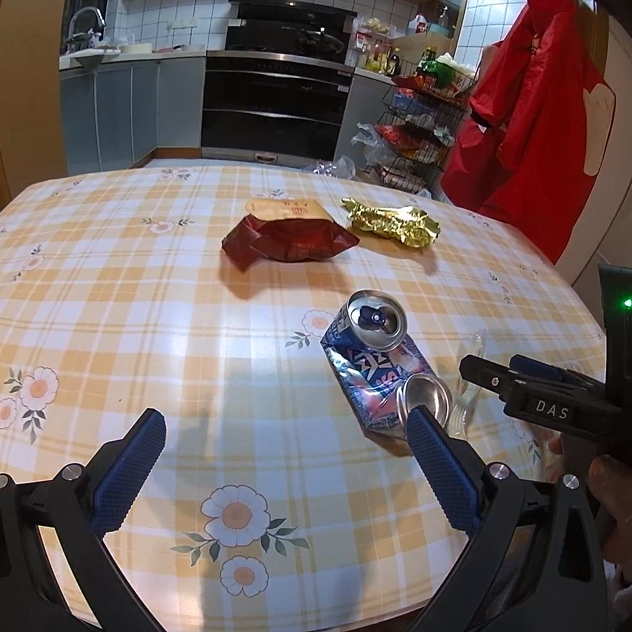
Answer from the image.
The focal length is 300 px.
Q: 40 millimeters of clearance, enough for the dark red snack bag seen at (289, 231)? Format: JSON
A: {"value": false}
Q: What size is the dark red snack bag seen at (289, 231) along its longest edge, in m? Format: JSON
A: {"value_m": 0.107}
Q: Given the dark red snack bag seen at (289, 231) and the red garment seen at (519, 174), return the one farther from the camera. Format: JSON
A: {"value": "red garment"}
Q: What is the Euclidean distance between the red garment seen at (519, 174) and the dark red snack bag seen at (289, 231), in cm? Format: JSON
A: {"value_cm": 64.6}
